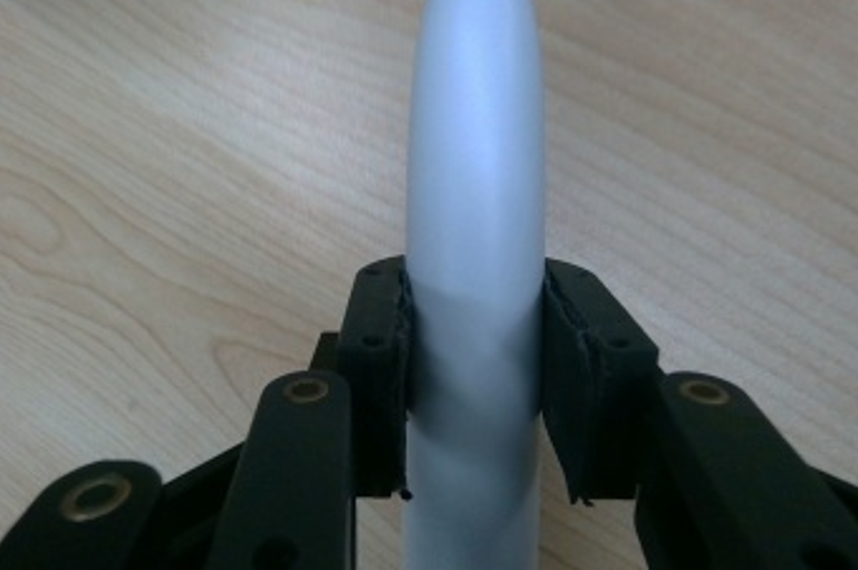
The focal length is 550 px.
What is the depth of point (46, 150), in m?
0.155
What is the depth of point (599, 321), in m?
0.079
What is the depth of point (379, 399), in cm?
7.5
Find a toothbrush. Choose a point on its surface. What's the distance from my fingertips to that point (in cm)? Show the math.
Where the fingertips would meet: at (466, 298), depth ≈ 11.2 cm
Toothbrush: at (475, 192), depth ≈ 8.6 cm
Forward = object depth − fingertip depth = 8.6 − 11.2 = -2.6 cm
Right of the fingertips ≈ -0.1 cm
Down from the fingertips ≈ -1.8 cm
Distance = √(forward² + right² + down²) = √((-2.6)² + (-0.1)² + (-1.8)²) = 3.2 cm
